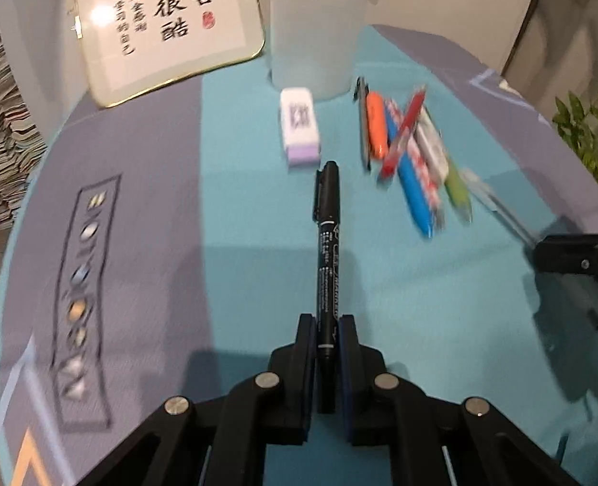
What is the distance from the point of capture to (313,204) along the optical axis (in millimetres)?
167

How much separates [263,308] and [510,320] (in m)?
0.132

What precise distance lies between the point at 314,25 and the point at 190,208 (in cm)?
15.3

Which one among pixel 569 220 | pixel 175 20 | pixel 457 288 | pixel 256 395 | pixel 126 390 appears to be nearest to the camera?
pixel 256 395

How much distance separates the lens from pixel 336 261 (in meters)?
0.132

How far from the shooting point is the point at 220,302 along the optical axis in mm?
134

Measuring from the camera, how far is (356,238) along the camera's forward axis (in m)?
0.155

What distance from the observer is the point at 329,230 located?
0.138 m

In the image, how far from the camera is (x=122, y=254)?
0.148 meters

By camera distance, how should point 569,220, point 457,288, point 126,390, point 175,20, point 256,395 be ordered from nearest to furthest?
point 256,395, point 126,390, point 457,288, point 569,220, point 175,20

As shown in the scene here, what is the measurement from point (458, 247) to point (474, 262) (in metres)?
0.013

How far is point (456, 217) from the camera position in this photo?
0.537 feet

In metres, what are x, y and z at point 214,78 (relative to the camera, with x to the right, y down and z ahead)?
(-0.088, -0.164, 0.254)

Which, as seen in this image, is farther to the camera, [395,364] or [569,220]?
[569,220]

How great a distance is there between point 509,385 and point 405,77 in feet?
0.979

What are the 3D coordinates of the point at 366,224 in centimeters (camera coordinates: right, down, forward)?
(3.7, -1.0, 16.0)

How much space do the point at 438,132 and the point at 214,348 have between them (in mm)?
226

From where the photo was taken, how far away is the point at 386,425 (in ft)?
0.202

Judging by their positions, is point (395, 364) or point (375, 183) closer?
point (395, 364)

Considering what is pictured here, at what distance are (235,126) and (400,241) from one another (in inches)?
5.80

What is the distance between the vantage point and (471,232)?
15.8 centimetres

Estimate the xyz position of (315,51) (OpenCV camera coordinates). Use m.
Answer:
(0.008, -0.145, 0.188)
